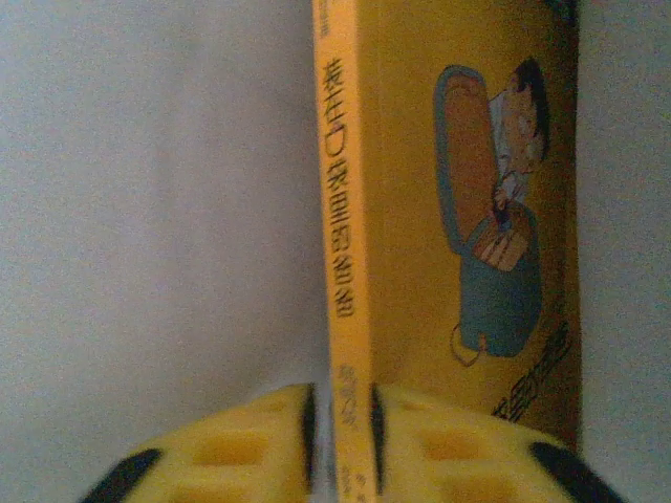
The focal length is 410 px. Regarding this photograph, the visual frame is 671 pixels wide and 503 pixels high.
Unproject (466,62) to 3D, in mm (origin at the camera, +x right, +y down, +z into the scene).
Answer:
(40, -60, 127)

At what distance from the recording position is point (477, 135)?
132mm

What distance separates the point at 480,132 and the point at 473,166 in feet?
0.04

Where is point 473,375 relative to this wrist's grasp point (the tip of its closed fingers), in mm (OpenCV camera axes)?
(41, 5, 37)

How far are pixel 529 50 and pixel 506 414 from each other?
137mm

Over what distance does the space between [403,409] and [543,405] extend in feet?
0.39

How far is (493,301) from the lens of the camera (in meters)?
0.14

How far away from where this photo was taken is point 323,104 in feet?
0.31

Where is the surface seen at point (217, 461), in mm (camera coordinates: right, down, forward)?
(-20, 34, 66)

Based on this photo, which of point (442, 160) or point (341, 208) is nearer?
point (341, 208)

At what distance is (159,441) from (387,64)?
0.307 feet

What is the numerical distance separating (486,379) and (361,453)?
0.06 m

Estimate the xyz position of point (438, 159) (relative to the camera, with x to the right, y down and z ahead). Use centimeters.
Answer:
(2.9, -2.7, 11.8)

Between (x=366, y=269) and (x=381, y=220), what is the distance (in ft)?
0.04

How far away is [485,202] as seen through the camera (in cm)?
13.6

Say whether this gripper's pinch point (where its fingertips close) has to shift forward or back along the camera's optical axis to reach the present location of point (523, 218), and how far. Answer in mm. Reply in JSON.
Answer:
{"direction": "forward", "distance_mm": 60}

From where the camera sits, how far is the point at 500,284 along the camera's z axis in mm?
144

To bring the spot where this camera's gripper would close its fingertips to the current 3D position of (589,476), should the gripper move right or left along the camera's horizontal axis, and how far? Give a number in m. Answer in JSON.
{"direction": "right", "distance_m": 0.034}

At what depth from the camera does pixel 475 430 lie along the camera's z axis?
0.227 ft

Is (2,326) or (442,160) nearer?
(2,326)

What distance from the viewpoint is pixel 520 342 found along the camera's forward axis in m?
0.15

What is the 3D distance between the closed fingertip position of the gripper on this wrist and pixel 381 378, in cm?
1.0

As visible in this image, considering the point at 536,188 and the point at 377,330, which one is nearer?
the point at 377,330

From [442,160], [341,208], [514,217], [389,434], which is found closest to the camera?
[389,434]

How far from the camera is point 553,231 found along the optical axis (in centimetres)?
17.1

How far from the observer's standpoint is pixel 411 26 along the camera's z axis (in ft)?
0.35

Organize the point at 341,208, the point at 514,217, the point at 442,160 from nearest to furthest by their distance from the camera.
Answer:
the point at 341,208 → the point at 442,160 → the point at 514,217
